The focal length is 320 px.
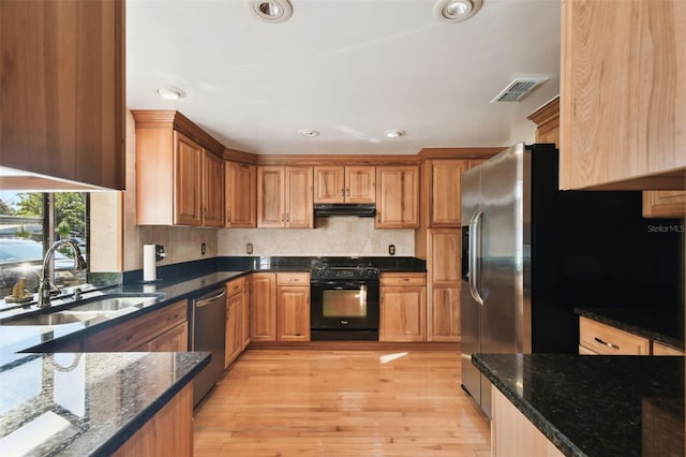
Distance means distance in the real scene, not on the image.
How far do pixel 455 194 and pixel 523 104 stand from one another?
4.56ft

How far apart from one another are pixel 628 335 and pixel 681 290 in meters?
0.72

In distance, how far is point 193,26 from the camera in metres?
1.57

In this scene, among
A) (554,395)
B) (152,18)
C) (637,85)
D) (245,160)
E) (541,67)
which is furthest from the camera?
(245,160)

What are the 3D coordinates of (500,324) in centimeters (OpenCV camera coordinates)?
(106, 65, 218)

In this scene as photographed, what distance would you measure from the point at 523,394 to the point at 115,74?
1.28 m

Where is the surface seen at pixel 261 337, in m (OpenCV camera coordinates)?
(-0.96, 1.28, 3.79)

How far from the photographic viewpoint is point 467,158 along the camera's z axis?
3.77m

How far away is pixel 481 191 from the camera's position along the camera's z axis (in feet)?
7.95

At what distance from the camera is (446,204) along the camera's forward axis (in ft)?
12.3

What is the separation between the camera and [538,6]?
4.68 ft

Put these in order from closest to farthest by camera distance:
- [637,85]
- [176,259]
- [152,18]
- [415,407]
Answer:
[637,85]
[152,18]
[415,407]
[176,259]

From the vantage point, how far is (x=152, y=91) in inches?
89.2

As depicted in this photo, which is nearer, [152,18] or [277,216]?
[152,18]

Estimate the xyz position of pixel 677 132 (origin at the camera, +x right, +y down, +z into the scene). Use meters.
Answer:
(0.49, -0.14, 0.47)

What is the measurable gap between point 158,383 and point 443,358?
331 cm

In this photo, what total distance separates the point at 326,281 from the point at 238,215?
4.34 ft

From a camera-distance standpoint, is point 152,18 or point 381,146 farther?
point 381,146

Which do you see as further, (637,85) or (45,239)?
(45,239)

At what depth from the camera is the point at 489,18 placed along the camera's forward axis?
1.51 m

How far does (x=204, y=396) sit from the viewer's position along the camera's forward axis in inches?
101

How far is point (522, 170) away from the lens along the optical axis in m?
1.96

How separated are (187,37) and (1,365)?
1563mm
